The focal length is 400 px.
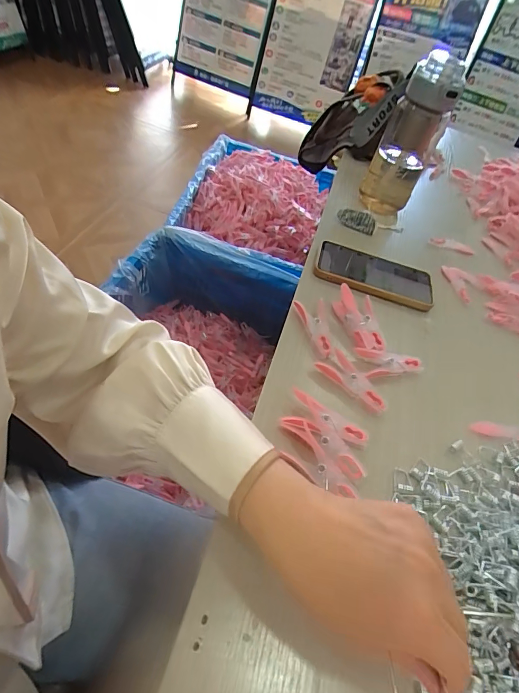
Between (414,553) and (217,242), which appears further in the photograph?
(217,242)

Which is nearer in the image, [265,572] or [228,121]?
[265,572]

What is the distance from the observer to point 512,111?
7.049ft

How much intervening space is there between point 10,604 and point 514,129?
2741 millimetres

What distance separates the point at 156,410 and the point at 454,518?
0.257 m

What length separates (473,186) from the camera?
31.18 inches

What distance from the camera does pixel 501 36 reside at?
6.480 ft

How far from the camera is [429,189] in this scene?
793mm

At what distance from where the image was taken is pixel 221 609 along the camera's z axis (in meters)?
0.265

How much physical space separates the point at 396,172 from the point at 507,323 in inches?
10.97

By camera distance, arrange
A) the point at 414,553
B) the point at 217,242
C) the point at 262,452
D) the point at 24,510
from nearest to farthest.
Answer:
the point at 414,553 → the point at 262,452 → the point at 24,510 → the point at 217,242

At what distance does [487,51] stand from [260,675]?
8.912 ft

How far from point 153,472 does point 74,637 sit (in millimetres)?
233

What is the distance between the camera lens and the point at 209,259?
103.3cm

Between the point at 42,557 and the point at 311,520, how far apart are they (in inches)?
12.19

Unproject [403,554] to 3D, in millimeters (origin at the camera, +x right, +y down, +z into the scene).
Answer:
(77, 110, 215)

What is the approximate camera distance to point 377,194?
0.649 meters

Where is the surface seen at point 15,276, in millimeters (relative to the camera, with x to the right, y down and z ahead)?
(-146, -42, 241)

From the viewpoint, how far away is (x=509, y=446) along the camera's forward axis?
0.392m

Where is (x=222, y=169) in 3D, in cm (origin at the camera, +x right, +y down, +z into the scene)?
(-12.1, -58.3, 132.6)

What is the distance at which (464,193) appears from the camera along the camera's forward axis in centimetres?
77.8

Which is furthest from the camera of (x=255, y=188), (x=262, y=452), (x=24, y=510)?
(x=255, y=188)

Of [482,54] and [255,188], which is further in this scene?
[482,54]
